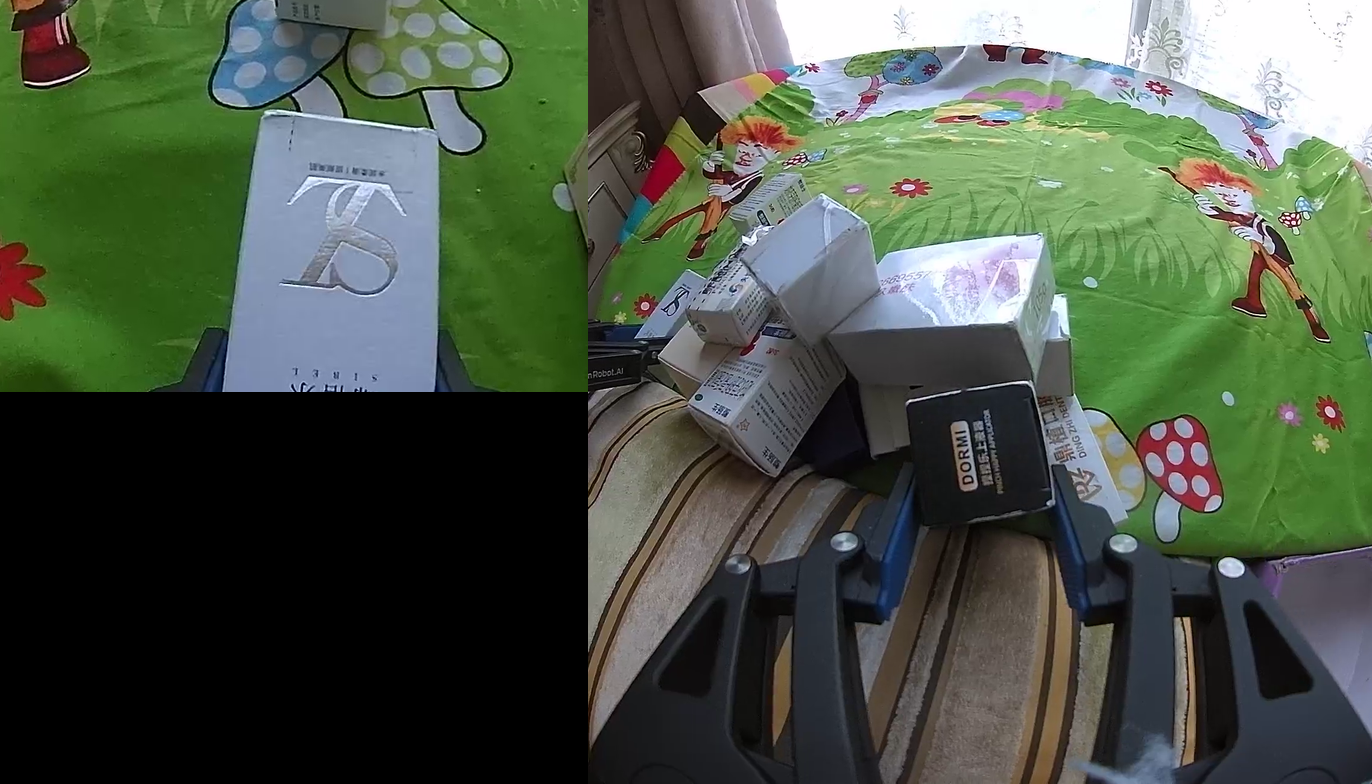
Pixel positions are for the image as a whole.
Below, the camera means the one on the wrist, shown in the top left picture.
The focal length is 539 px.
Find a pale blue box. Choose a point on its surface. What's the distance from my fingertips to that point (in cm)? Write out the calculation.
Where the fingertips would meet: at (321, 341), depth: about 13.1 cm
Pale blue box: at (332, 296), depth: about 10.6 cm
Forward = object depth - fingertip depth = 10.6 - 13.1 = -2.5 cm
Right of the fingertips: about 0.2 cm
Down from the fingertips: about -1.6 cm
Distance = sqrt(forward^2 + right^2 + down^2) = sqrt((-2.5)^2 + 0.2^2 + (-1.6)^2) = 3.0 cm
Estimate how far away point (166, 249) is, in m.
0.147
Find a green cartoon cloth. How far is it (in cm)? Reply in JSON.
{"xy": [90, 209], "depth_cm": 14.9}
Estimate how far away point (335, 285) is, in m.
0.107
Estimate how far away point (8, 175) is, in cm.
14.9
